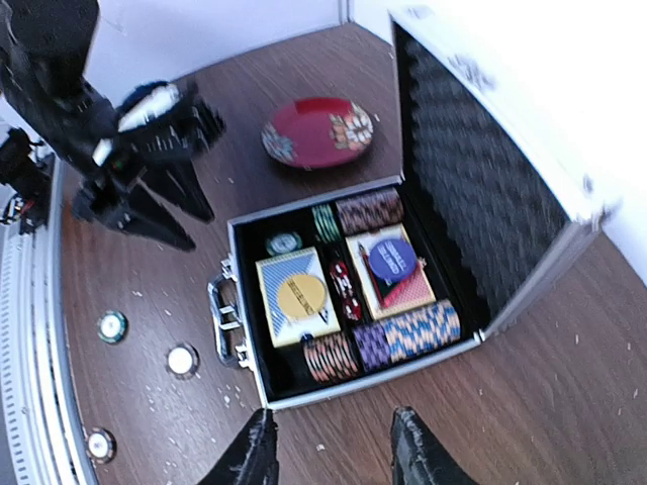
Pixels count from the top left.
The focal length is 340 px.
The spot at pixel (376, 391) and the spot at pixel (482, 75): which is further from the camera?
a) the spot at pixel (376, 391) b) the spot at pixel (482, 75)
a

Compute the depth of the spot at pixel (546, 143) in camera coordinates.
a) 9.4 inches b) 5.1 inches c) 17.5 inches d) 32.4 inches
b

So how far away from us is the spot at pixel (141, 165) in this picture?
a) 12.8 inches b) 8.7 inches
b

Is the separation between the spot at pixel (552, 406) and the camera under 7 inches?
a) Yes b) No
b

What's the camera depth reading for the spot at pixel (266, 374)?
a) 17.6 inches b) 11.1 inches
b

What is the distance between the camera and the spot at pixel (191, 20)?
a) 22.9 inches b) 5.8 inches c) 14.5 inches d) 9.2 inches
a

